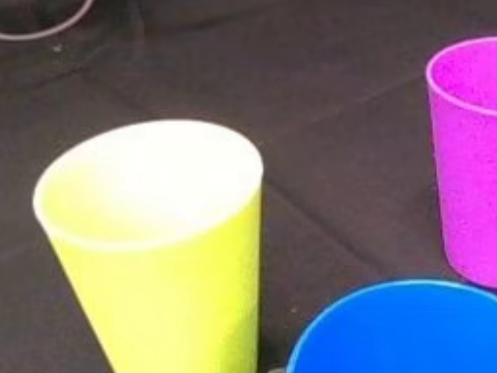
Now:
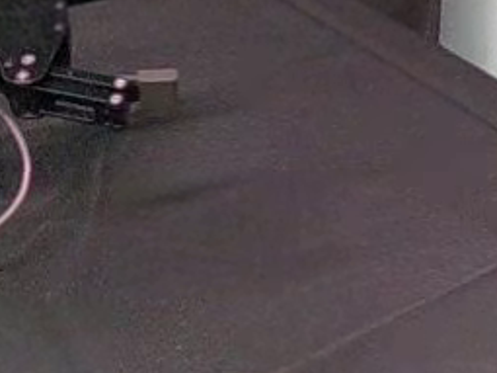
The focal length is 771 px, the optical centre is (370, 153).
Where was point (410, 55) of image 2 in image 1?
out of view
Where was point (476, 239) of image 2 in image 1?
[468, 30]
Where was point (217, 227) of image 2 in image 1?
[248, 37]
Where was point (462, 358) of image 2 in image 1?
hidden
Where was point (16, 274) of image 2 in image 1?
[84, 75]
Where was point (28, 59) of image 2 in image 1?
out of view
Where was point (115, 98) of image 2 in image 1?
out of view
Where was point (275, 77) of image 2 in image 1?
out of view
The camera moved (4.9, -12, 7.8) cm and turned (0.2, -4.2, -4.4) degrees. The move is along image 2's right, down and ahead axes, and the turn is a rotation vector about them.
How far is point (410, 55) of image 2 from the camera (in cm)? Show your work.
Match in image 1: out of view, so can't triangulate
Depth by eye ≈ 61.7 cm
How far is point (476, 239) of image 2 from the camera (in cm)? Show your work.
Match in image 1: (468, 30)
Lens distortion: small
Corrected for the turn = (468, 30) rotated by (-0.2, 4.2, 4.4) degrees = (535, 41)
Disparity in y = 41 - 239 = -198 px
Pixels from centre = 41 - 153 = -112 px
Depth = (focal length · move down - pixels from centre · move ahead) / disparity = (771 · (-12) - (-112) · 7.8) / (-198) = (-9252 - (-873.6)) / (-198) = -8378.4 / (-198) = 42.3 cm
